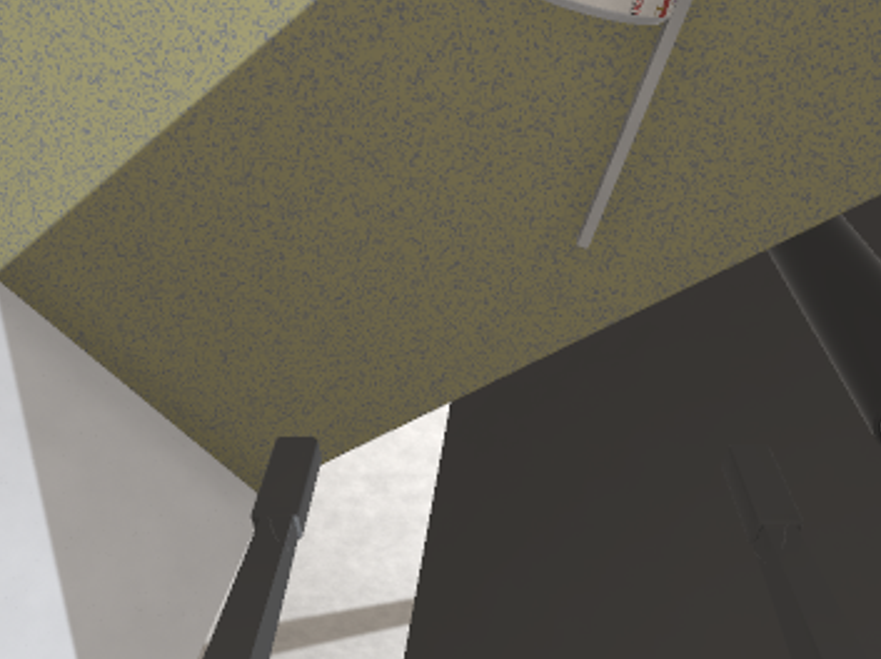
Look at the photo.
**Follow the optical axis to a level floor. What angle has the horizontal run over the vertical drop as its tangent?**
36°

